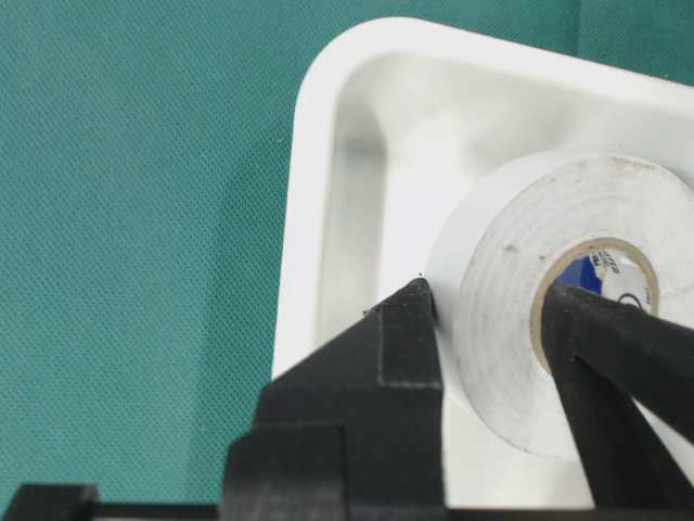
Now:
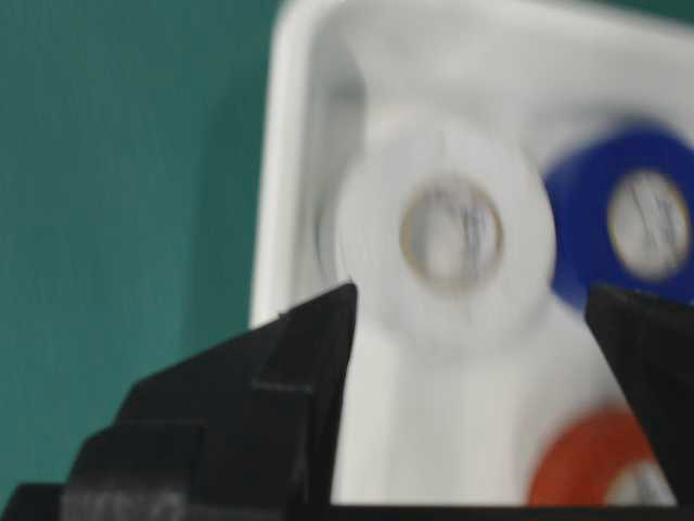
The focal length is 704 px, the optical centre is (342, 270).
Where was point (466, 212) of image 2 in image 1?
hidden
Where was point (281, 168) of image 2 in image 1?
[301, 240]
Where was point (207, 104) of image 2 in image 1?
[223, 164]
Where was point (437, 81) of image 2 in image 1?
[459, 141]
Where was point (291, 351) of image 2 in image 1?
on the gripper
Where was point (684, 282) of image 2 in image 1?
out of view
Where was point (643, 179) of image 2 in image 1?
hidden
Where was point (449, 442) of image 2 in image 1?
out of view
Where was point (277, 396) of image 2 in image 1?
on the gripper
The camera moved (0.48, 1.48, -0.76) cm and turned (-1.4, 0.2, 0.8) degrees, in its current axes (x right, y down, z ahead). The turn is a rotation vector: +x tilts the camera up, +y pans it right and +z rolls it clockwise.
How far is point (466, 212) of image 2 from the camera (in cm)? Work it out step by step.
Same point in image 1: hidden, so can't triangulate
Depth ~ 23.3 cm
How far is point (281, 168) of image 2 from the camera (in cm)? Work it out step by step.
Same point in image 1: (301, 240)
Lens distortion: small
Corrected for the turn = (301, 240) rotated by (1.4, -0.2, -0.8) degrees = (298, 223)
Disparity in y = 223 - 168 = 55 px
Pixels from centre = 223 - 270 = -47 px
Depth = (focal length * move down - pixels from centre * move ahead) / disparity = (704 * 1.48 - (-47) * (-0.76)) / 55 = (1041.92 - 35.72) / 55 = 1006.2 / 55 = 18.3 cm
